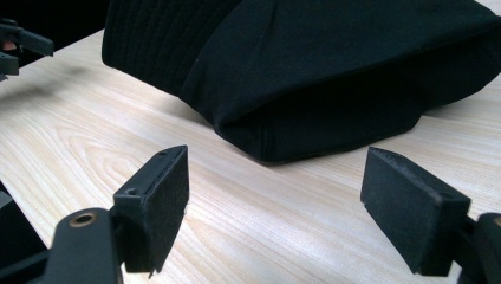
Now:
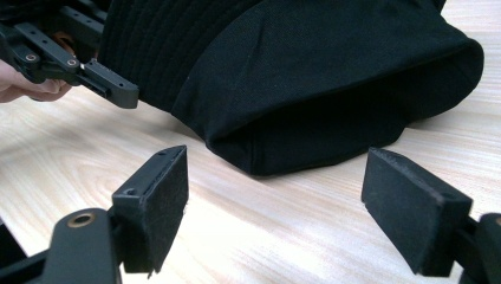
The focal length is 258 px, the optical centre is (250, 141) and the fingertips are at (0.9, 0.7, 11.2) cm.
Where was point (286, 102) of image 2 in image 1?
[300, 84]
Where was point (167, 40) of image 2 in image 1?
[175, 20]
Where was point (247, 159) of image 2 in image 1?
[257, 144]
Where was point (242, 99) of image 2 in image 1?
[254, 82]
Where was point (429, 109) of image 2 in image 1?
[449, 95]
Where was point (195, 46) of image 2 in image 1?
[206, 25]
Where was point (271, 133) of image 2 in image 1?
[282, 117]
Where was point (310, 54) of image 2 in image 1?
[326, 33]
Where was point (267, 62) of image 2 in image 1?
[280, 42]
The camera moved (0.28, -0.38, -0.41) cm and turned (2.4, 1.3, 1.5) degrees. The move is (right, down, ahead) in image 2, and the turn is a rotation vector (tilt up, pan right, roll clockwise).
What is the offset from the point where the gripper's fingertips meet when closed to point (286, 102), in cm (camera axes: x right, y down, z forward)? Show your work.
Match in image 1: (300, 84)
Lens distortion: small
Corrected for the turn = (300, 84) rotated by (-2.4, -1.3, -1.5) degrees = (292, 94)
Parallax in y = 94 - 102 = -8 px, too small to triangulate
Estimated depth ≈ 13.9 cm
Right of the camera = (x - centre x) * depth / focal length = (286 - 250) * 13.9 / 258 = 1.9 cm
Down from the camera = (y - centre y) * depth / focal length = (102 - 141) * 13.9 / 258 = -2.1 cm
Offset = (right, down, depth) - fingertips = (1.9, -2.1, 13.9) - (0.9, 0.7, 11.2) = (1.0, -2.8, 2.7) cm
Is that point where the fingertips would close? no
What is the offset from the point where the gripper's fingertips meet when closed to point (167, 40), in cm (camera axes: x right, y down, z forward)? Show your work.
Match in image 1: (175, 20)
Lens distortion: small
Corrected for the turn = (175, 20) rotated by (-2.4, -1.3, -1.5) degrees = (167, 34)
Parallax in y = 34 - 40 = -6 px, too small to triangulate
Estimated depth ≈ 17.2 cm
Right of the camera = (x - centre x) * depth / focal length = (167 - 250) * 17.2 / 258 = -5.5 cm
Down from the camera = (y - centre y) * depth / focal length = (40 - 141) * 17.2 / 258 = -6.7 cm
Offset = (right, down, depth) - fingertips = (-5.5, -6.7, 17.2) - (0.9, 0.7, 11.2) = (-6.4, -7.4, 6.0) cm
Is that point where the fingertips would close? no
